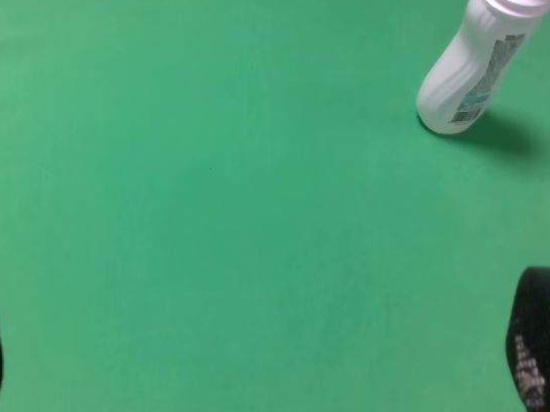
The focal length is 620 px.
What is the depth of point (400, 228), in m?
0.389
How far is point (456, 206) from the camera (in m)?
0.399
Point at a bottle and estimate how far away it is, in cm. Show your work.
Pixel: (480, 51)
Opposite edges: (465, 12), (520, 48)
Span in pixels = sqrt((520 - 465)^2 + (48 - 12)^2) = 66 px
Actual span ≈ 3.7 cm
Distance = focal length * actual span / span in pixels = 620 * 3.7 / 66 = 34.8 cm
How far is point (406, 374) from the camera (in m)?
0.341
